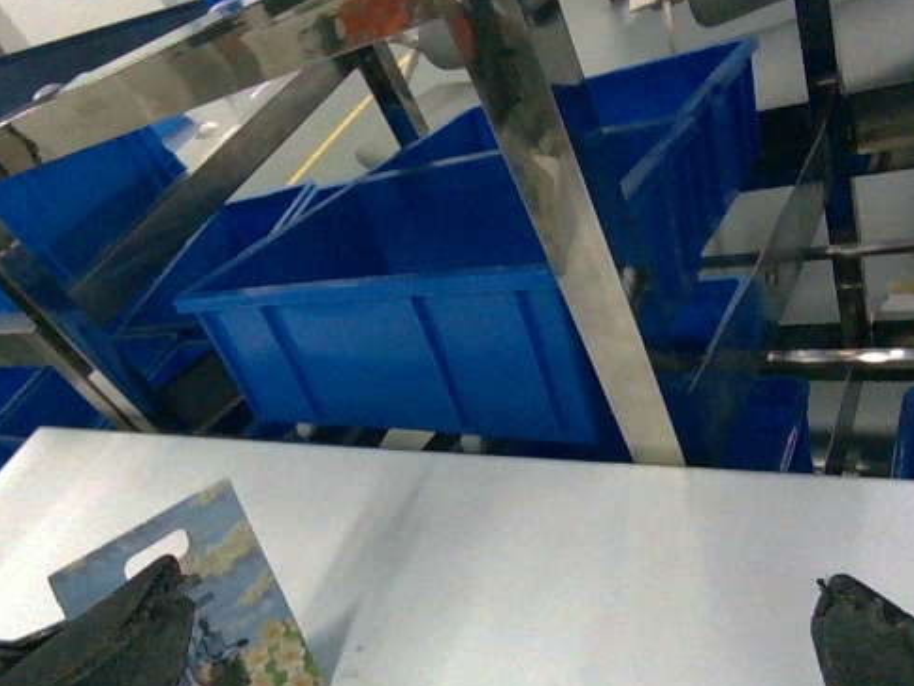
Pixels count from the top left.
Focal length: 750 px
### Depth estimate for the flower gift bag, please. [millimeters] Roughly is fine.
466 mm

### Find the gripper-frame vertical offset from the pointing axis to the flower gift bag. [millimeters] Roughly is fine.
304 mm down

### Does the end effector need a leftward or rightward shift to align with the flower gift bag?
left

